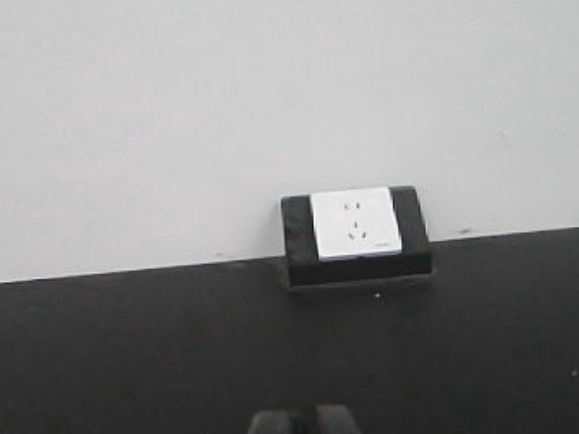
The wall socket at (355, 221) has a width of 0.09 m.
